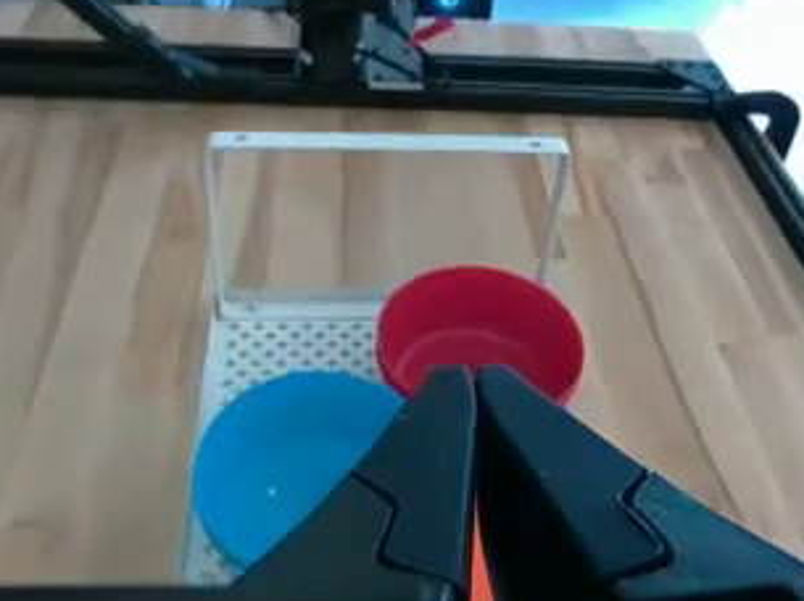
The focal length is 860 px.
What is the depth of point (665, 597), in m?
0.053
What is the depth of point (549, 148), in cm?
50.3
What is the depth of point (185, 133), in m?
0.730
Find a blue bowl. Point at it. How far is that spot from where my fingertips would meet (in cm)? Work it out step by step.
Where the fingertips would meet: pixel (492, 412), depth ≈ 10.9 cm
Blue bowl: pixel (293, 430), depth ≈ 47.2 cm
Ahead = object depth − fingertip depth = 47.2 − 10.9 = 36.3 cm
Right of the fingertips ≈ -7.4 cm
Down from the fingertips ≈ 7.2 cm
Distance = √(ahead² + right² + down²) = √(36.3² + (-7.4)² + 7.2²) = 37.7 cm
